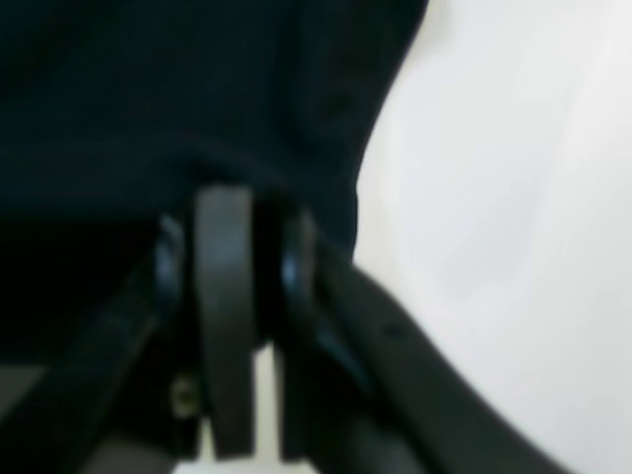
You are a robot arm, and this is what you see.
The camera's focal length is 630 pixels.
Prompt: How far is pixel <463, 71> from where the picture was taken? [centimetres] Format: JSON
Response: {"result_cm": 25.9}

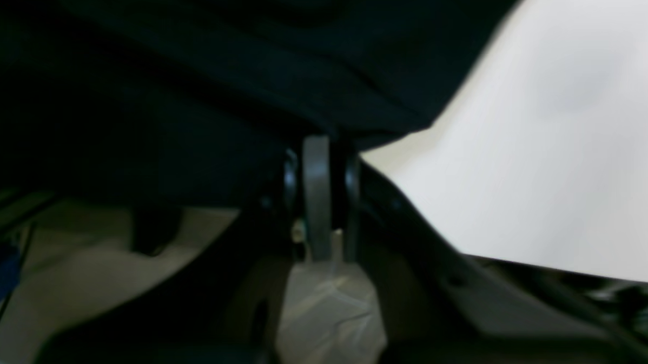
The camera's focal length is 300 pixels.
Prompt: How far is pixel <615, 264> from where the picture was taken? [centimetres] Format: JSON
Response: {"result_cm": 21.3}

